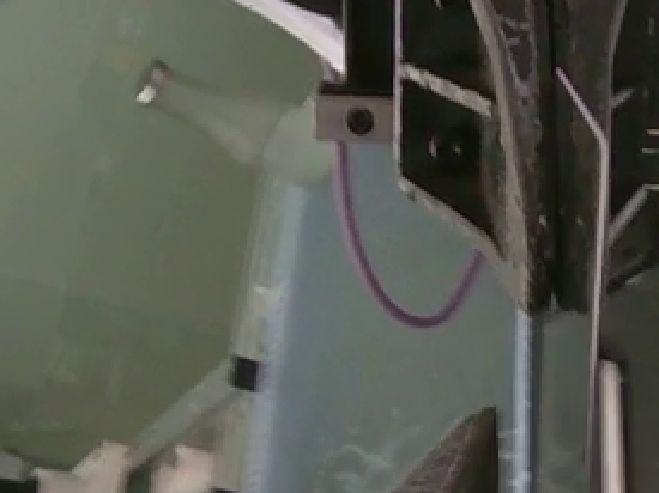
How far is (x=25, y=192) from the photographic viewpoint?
1654 millimetres

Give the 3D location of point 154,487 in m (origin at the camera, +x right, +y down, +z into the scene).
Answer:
(-0.159, 0.231, 1.043)

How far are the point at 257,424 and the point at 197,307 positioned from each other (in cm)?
94.2

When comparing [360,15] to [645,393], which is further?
[645,393]

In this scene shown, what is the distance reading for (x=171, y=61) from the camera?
92.2 centimetres

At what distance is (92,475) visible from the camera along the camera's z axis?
1142mm

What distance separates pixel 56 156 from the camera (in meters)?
1.605

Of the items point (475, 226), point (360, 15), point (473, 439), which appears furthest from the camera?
point (360, 15)

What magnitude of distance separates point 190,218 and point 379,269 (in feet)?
3.010

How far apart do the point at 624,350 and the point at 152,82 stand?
0.550 metres

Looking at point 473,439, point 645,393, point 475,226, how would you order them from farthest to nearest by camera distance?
point 645,393 → point 475,226 → point 473,439

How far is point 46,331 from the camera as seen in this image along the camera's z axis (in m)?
1.884

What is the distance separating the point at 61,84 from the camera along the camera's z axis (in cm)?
151.6

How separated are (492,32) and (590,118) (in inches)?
0.87

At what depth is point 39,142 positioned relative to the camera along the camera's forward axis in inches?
62.54

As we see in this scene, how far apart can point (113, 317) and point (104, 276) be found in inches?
3.87

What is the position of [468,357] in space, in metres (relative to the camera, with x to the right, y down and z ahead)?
(0.085, 0.069, 0.636)

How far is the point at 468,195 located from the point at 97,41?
132.3 centimetres

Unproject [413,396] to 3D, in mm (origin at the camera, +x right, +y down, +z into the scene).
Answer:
(55, 98, 682)

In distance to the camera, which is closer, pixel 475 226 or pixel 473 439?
pixel 473 439

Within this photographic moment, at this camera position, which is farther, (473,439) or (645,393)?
(645,393)

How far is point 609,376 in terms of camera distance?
1.652 ft

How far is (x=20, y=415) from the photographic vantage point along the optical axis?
206.3cm
